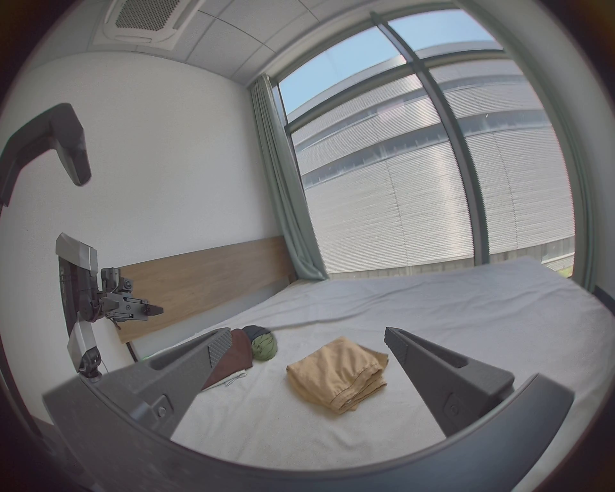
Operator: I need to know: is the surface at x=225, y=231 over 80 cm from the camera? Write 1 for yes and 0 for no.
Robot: 1
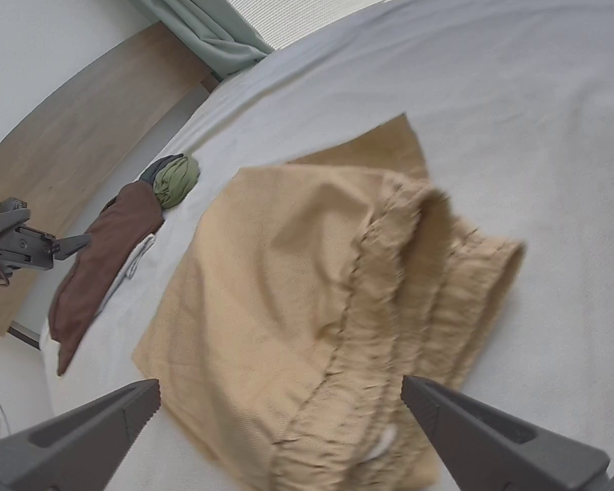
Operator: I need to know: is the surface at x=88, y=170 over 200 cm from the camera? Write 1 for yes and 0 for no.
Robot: 0
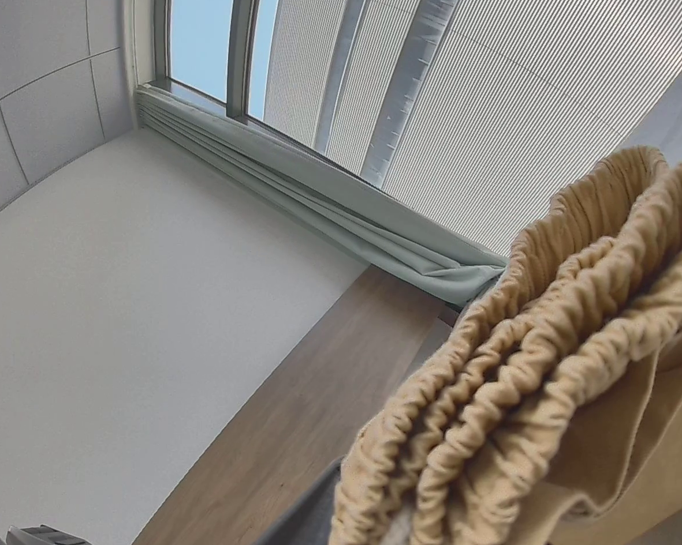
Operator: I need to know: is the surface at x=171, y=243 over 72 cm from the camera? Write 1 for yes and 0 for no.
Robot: 1
